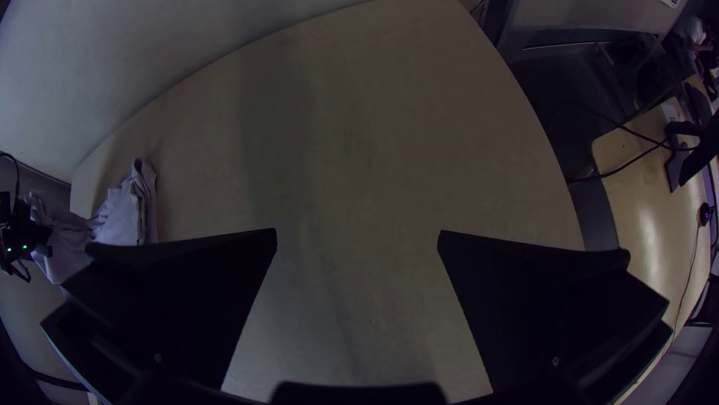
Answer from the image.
In this picture, how far from the camera is the point at (144,220) in mm? Just the number.
Answer:
321
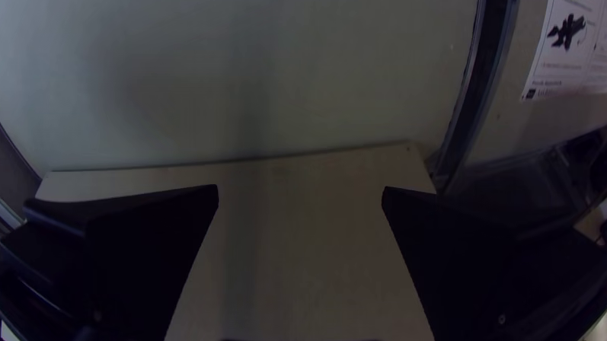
In this picture, how far from the camera is the point at (269,82) in mm? Just the number.
Answer:
459
